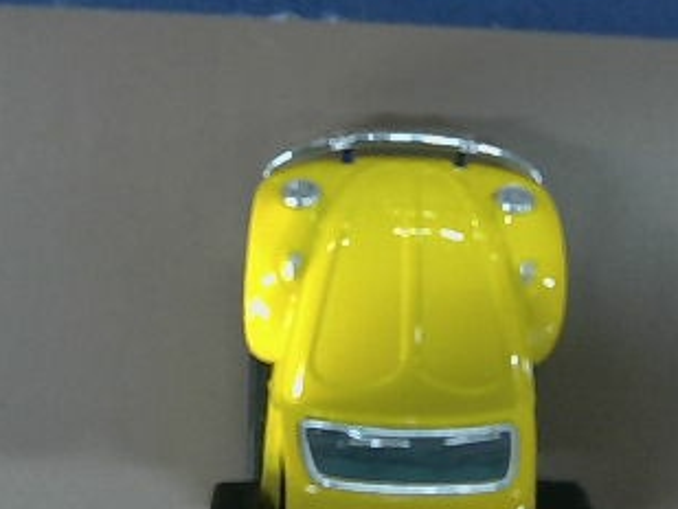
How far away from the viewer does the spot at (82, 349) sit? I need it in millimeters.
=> about 170 millimeters
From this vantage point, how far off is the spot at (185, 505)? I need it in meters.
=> about 0.177 meters
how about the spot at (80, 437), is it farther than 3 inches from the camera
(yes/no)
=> yes
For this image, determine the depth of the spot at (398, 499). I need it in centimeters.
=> about 13.4 centimeters
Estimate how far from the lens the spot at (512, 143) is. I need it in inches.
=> about 6.5 inches
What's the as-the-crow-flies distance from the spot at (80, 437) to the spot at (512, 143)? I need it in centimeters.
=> about 8.8 centimeters
